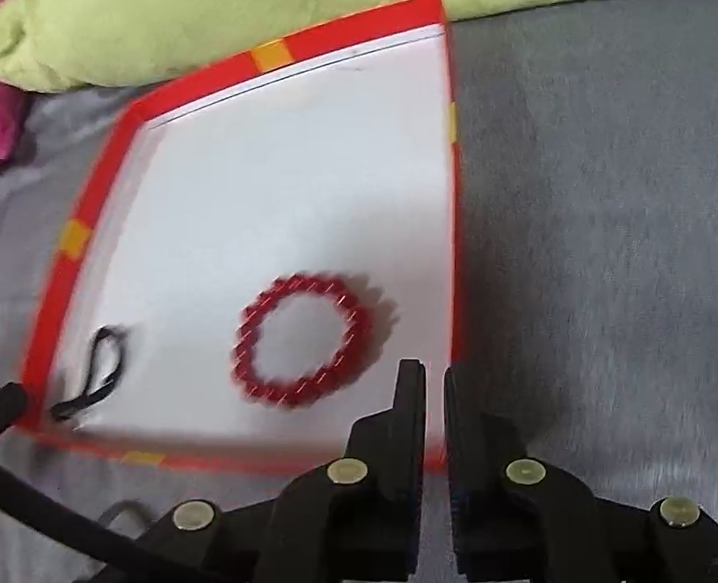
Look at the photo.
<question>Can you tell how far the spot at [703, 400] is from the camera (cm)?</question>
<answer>13.9</answer>
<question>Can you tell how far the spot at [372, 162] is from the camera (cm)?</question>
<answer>24.7</answer>
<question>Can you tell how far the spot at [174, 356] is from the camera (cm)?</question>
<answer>24.1</answer>
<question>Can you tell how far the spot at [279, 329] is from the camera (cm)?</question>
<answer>21.8</answer>
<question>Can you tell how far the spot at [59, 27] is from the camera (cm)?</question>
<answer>34.6</answer>
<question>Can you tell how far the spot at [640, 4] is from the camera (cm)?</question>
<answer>24.0</answer>
